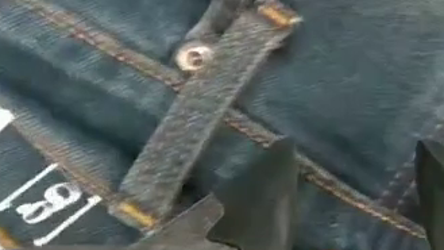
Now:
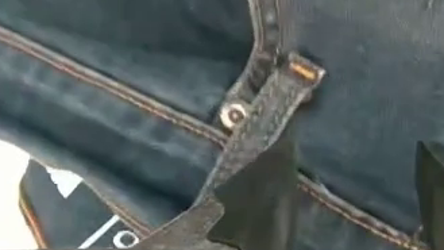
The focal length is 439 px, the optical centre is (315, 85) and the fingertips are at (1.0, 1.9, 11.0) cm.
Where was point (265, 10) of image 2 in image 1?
out of view
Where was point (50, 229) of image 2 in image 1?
out of view
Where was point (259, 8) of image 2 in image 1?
out of view
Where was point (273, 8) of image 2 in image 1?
out of view
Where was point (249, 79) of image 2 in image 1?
[212, 18]
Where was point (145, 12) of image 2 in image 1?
out of view
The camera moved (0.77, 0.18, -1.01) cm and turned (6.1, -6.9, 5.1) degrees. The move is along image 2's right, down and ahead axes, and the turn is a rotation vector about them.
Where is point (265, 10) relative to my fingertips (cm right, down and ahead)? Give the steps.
In image 1: out of view, so can't triangulate
Estimated depth ≈ 17.5 cm
Right of the camera = (x - centre x) × depth / focal length = (265 - 315) × 17.5 / 439 = -2.0 cm
Down from the camera = (y - centre y) × depth / focal length = (10 - 85) × 17.5 / 439 = -3.0 cm
From the fingertips = (right, down, depth) - fingertips = (-2.0, -3.0, 17.5) - (1.0, 1.9, 11.0) = (-3.0, -4.9, 6.5) cm
Would closing now pinch that exact spot? no
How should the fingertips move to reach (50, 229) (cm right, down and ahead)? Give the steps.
In image 1: out of view, so can't triangulate
Estimated depth ≈ 16.4 cm
Right of the camera = (x - centre x) × depth / focal length = (50 - 315) × 16.4 / 439 = -9.9 cm
Down from the camera = (y - centre y) × depth / focal length = (229 - 85) × 16.4 / 439 = 5.4 cm
From the fingertips = (right, down, depth) - fingertips = (-9.9, 5.4, 16.4) - (1.0, 1.9, 11.0) = (-10.9, 3.5, 5.4) cm
Would closing now pinch that exact spot? no
